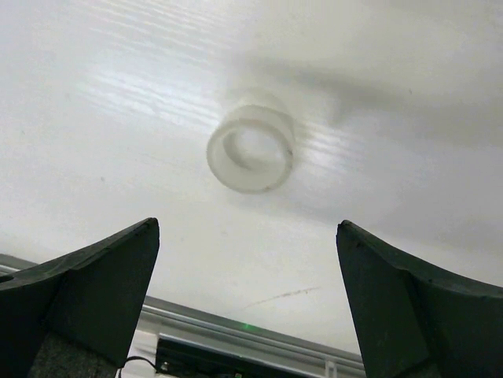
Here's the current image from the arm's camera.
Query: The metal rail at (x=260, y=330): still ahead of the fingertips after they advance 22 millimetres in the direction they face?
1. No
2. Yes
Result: 1
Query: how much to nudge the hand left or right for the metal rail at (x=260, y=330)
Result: Right by 7 millimetres
